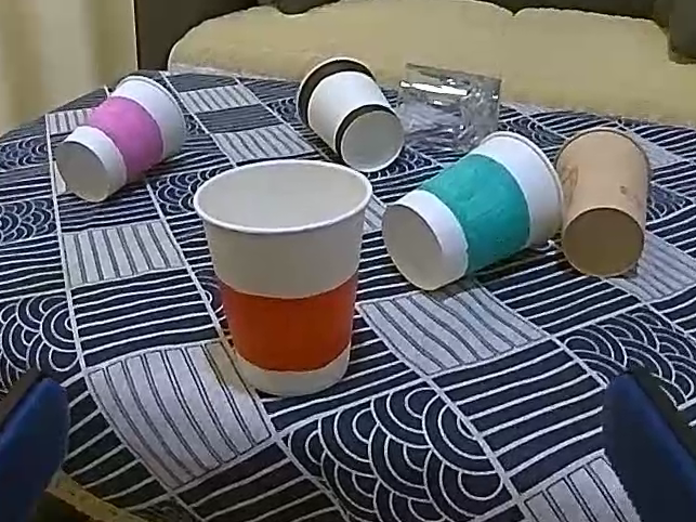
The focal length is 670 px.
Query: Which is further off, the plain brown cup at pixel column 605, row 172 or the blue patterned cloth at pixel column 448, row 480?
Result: Probably the plain brown cup.
